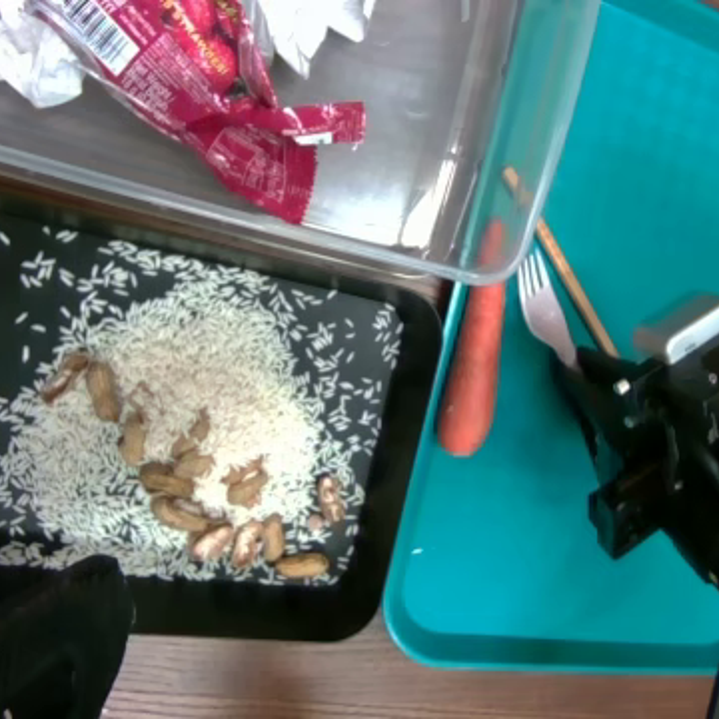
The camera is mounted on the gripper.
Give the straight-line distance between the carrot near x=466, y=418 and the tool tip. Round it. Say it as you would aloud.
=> Twenty-six centimetres.
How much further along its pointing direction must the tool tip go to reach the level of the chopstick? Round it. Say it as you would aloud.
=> Twenty-four centimetres.
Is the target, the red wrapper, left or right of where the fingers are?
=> Left.
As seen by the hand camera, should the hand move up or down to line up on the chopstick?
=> Up.
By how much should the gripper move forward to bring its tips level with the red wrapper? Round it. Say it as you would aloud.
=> Twenty-three centimetres.
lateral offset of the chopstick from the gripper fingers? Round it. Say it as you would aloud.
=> Right: three centimetres.
